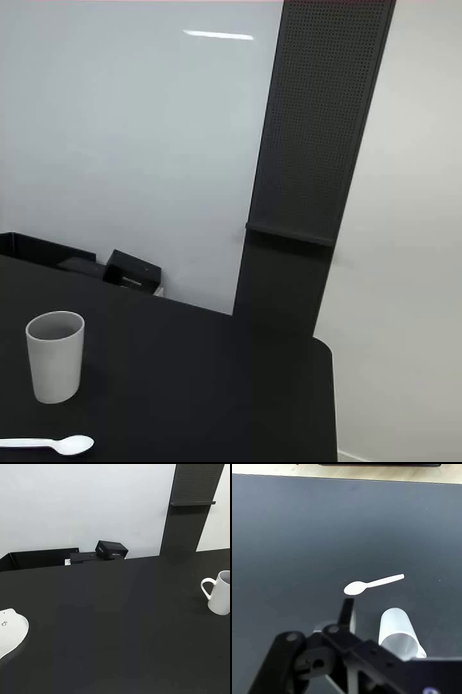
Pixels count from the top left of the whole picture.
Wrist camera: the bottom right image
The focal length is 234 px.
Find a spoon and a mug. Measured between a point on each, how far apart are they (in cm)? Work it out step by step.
Spoon: pixel (373, 583), depth ≈ 56.5 cm
Mug: pixel (395, 625), depth ≈ 48.8 cm
Offset in the image plane ≈ 9.8 cm
Depth offset = 56.5 - 48.8 = 7.7 cm
Straight-line distance = √(offset in the image plane² + depth offset²) = √(9.8² + 7.7²) = 12.5 cm
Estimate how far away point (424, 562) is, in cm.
54.9
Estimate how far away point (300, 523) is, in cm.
52.4
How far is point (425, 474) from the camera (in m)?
1.153
